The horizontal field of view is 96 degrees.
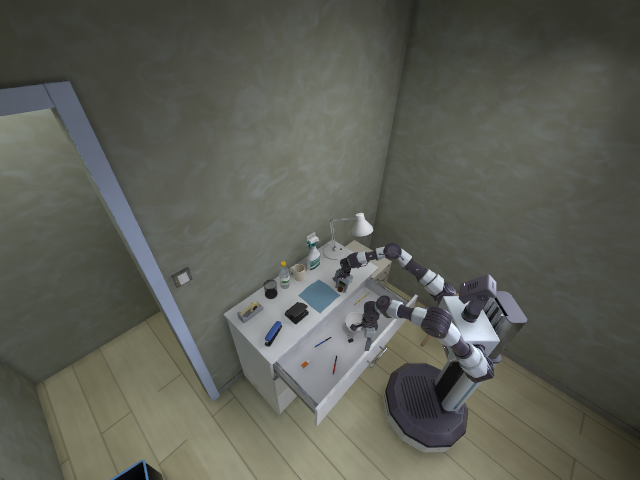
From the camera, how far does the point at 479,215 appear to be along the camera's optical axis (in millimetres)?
2067

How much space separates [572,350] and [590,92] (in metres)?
1.704

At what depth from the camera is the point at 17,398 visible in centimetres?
184.3

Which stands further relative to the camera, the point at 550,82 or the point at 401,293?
the point at 401,293

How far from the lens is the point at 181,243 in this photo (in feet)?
4.331

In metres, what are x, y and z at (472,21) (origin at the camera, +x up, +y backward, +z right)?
(1.208, -1.596, 0.843)

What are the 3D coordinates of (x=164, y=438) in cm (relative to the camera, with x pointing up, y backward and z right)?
(-134.0, -194.8, -105.0)

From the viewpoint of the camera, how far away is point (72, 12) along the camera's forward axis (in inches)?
29.73

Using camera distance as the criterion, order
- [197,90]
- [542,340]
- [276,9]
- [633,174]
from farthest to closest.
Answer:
[542,340] → [633,174] → [276,9] → [197,90]

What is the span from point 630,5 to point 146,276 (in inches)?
92.83

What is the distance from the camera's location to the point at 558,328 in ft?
6.721

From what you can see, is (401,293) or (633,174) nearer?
(633,174)

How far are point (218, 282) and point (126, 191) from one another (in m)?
0.712

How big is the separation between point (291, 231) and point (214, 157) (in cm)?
76.3

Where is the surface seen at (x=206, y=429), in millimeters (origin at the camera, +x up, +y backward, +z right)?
(-1310, -1994, -784)

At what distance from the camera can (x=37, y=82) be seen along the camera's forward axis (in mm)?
767

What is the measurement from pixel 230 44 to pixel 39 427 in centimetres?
257.5

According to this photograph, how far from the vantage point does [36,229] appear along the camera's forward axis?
1.753 m

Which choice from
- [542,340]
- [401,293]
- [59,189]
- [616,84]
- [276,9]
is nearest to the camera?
[276,9]

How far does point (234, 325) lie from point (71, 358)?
1650 millimetres

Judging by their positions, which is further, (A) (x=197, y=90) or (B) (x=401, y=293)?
(B) (x=401, y=293)

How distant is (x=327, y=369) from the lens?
1.714 meters

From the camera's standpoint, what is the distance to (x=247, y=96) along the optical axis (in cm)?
122.6
